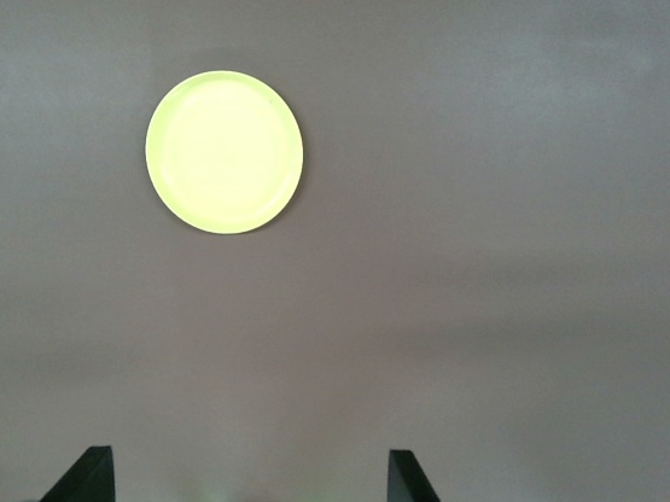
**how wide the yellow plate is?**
That'd be about 18.7 centimeters.

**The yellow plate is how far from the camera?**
The yellow plate sits about 56.1 centimeters away.

